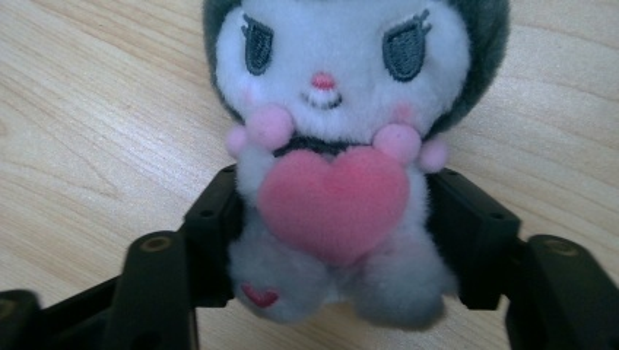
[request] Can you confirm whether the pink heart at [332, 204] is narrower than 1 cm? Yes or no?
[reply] No
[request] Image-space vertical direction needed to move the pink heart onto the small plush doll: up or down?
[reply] Up
